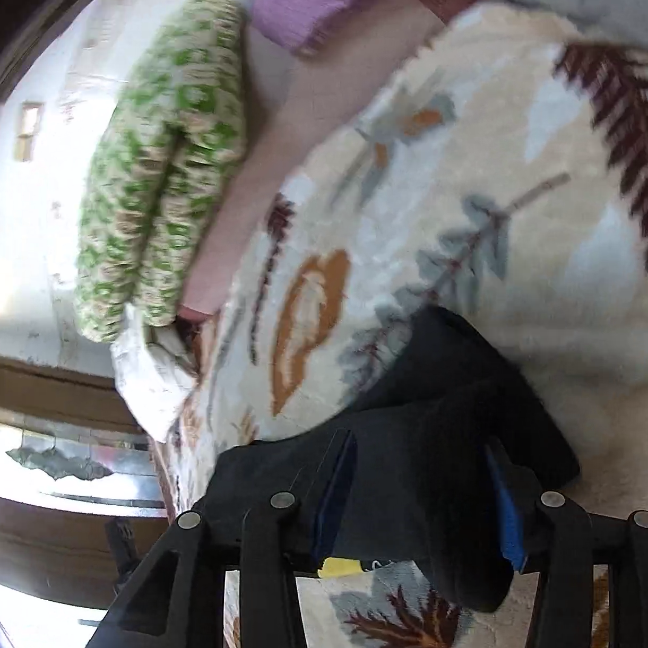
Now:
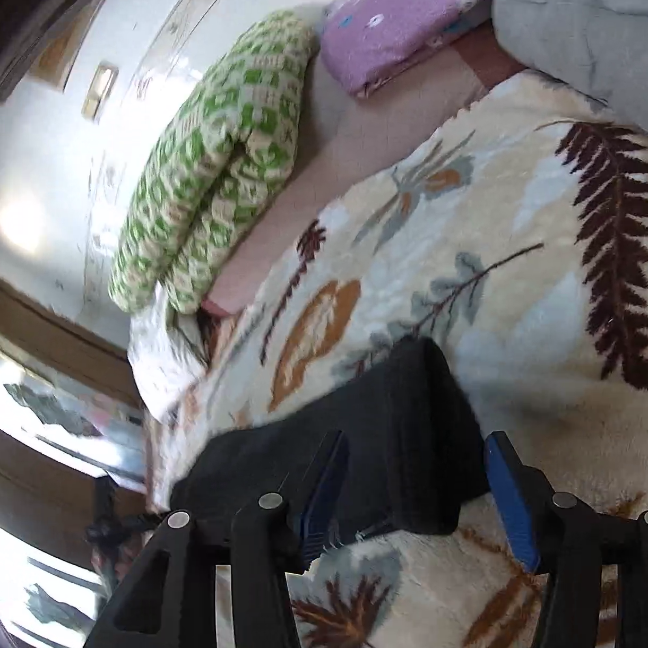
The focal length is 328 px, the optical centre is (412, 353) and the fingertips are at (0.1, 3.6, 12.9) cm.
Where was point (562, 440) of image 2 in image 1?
[642, 402]
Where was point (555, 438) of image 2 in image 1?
[634, 401]
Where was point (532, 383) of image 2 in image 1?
[594, 340]
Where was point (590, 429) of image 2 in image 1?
out of view
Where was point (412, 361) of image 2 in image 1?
[443, 332]
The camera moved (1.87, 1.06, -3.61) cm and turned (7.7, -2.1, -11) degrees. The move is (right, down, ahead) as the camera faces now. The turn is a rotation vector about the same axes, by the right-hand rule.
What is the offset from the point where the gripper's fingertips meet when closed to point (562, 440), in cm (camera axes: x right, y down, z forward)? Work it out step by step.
Match in image 1: (642, 402)
Lens distortion: too large to triangulate
Depth by eye ≈ 12.7 cm
Right of the camera ≈ 6.4 cm
Down from the camera ≈ 3.7 cm
Offset = (right, down, depth) − fingertips = (6.4, 3.7, 12.7) − (0.1, 3.6, 12.9) = (6.3, 0.1, -0.2) cm
Between the fingers? no
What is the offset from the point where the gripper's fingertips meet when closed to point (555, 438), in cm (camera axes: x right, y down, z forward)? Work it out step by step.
Match in image 1: (634, 401)
Lens distortion: too large to triangulate
Depth by eye ≈ 12.9 cm
Right of the camera ≈ 6.2 cm
Down from the camera ≈ 3.7 cm
Offset = (right, down, depth) − fingertips = (6.2, 3.7, 12.9) − (0.1, 3.6, 12.9) = (6.1, 0.1, 0.0) cm
Between the fingers? no
